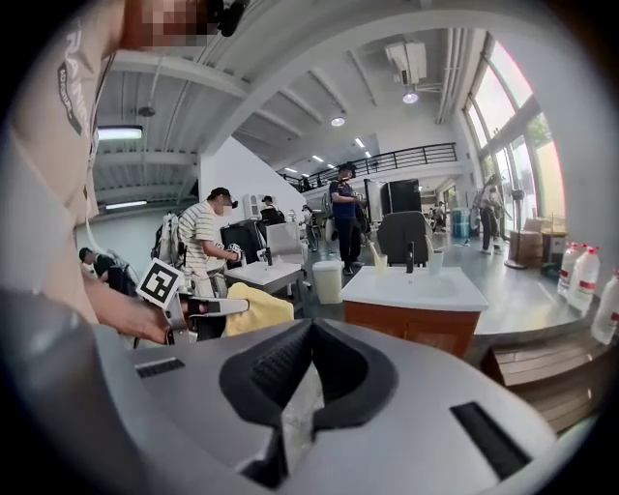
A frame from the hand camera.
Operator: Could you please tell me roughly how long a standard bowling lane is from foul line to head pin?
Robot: About 18 metres (60 feet).
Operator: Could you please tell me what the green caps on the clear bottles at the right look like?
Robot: The caps on those bottles are actually red rather than green, and they look small.
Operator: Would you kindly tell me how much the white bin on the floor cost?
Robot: I'm sorry, but the photo can't show what the bin cost.
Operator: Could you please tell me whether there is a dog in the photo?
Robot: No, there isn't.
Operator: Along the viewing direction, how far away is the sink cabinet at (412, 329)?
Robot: 0.50 m.
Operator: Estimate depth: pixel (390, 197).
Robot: 1.58 m.
